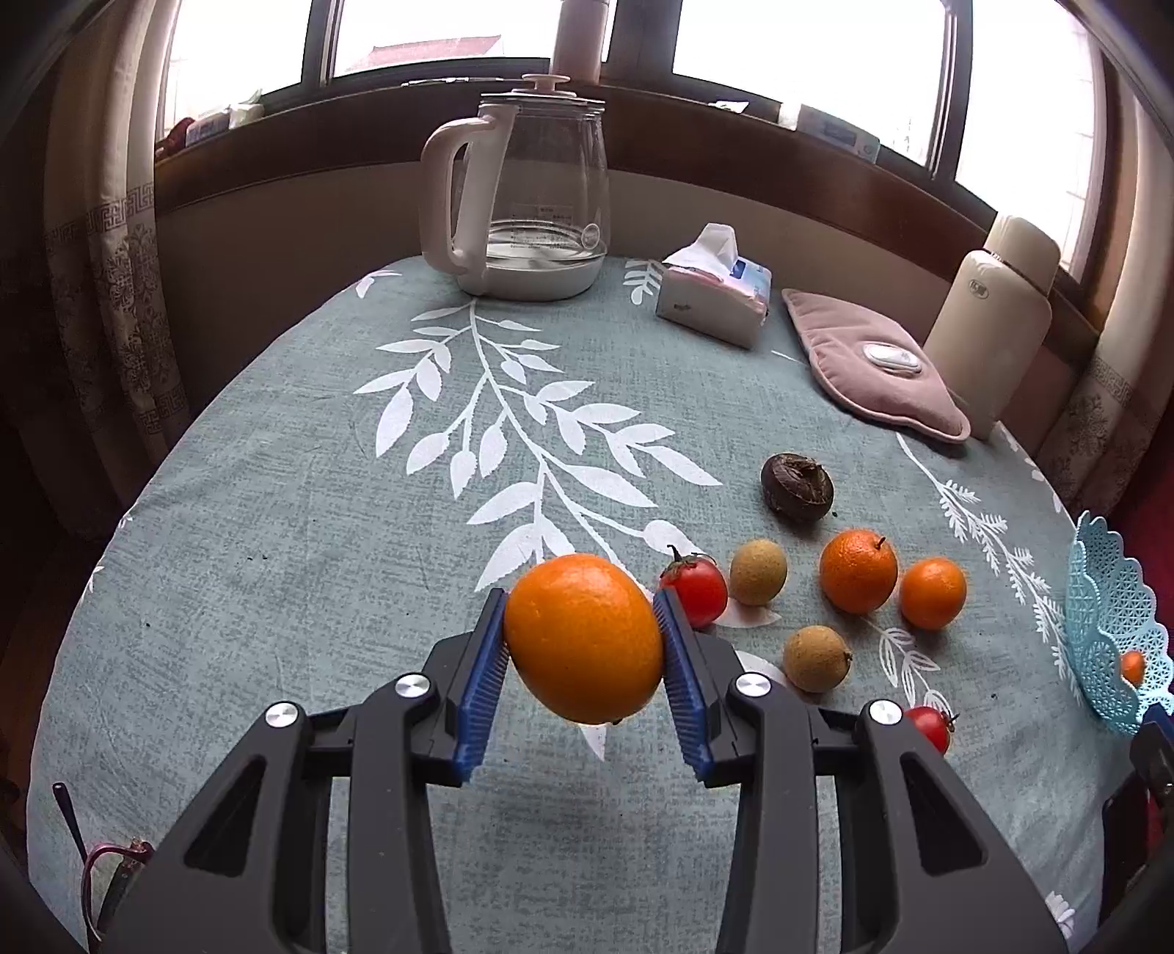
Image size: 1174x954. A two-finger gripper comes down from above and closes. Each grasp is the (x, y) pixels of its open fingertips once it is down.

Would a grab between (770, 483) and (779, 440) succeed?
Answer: No

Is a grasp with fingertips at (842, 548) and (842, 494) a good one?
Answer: No

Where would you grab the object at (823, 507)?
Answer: [[739, 469], [842, 501]]

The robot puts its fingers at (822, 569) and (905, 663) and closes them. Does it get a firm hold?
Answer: No

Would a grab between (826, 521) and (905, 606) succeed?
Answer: No

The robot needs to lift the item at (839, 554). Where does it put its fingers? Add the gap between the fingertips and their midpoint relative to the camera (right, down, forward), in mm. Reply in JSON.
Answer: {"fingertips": [[807, 536], [890, 627]], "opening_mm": 63, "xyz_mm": [127, 46, 184]}

